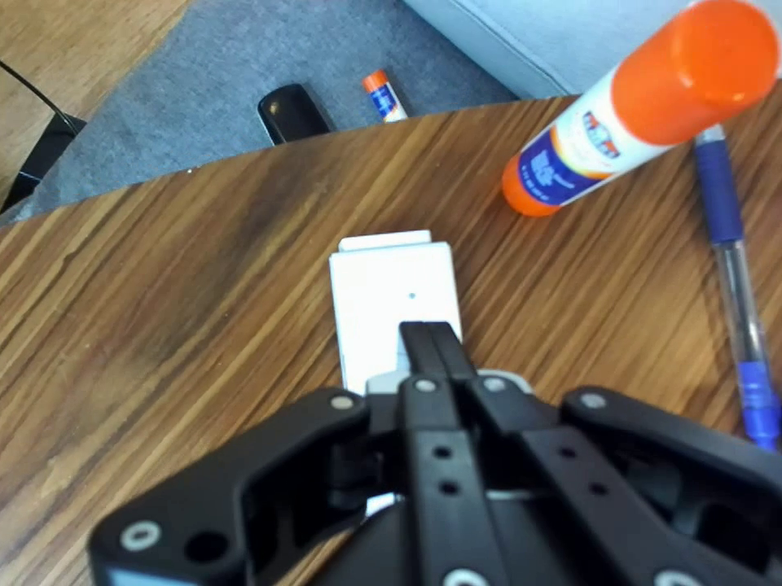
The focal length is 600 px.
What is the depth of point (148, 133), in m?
0.73
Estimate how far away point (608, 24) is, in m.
0.59
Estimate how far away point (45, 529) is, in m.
0.21
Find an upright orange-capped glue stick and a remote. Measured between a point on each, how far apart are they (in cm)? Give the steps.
Upright orange-capped glue stick: at (574, 154), depth ≈ 18.1 cm
Remote: at (387, 286), depth ≈ 21.0 cm
Offset across the image ≈ 6.6 cm
Depth offset = 21.0 − 18.1 = 2.9 cm
Distance = √(offset across the image² + depth offset²) = √(6.6² + 2.9²) = 7.2 cm
